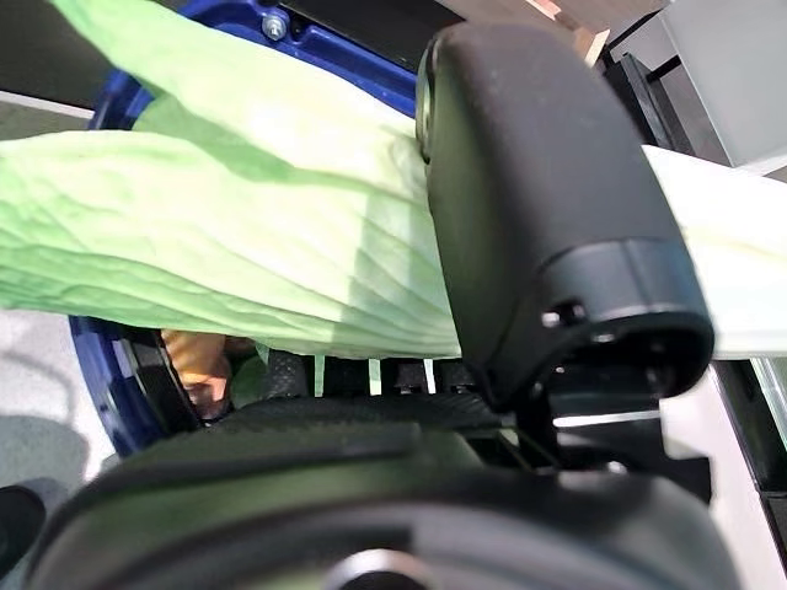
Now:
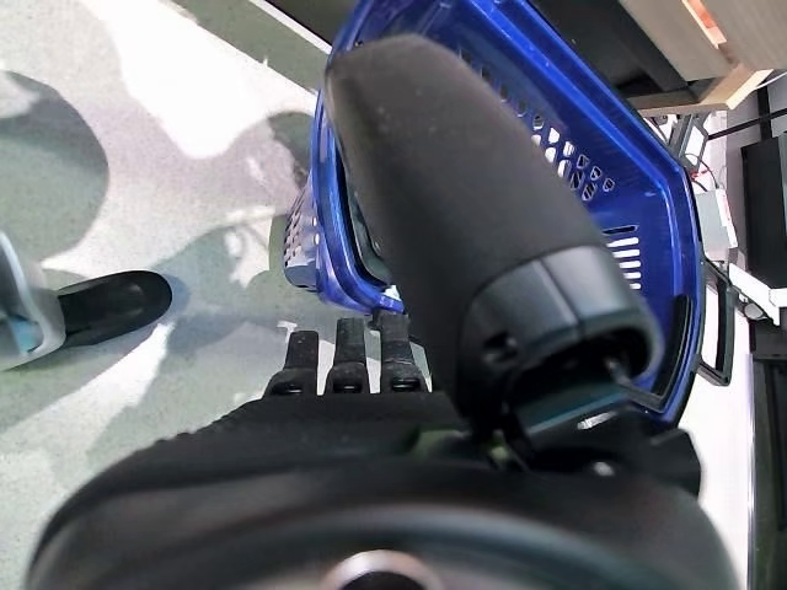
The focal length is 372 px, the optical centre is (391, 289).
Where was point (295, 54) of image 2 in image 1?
hidden
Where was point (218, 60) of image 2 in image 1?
out of view
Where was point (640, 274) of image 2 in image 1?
hidden
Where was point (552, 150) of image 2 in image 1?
hidden
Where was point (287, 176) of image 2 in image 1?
hidden
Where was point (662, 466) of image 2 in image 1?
on the gripper
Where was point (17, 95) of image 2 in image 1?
out of view
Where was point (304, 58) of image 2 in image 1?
hidden
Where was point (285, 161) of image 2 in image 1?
hidden
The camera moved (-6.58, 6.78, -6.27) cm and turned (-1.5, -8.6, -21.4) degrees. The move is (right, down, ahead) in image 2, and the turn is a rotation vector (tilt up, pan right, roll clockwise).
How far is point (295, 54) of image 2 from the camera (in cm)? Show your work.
Same point in image 1: hidden, so can't triangulate
Estimated depth ≈ 57.2 cm
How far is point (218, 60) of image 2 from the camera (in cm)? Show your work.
Same point in image 1: out of view, so can't triangulate
Estimated depth ≈ 50.7 cm
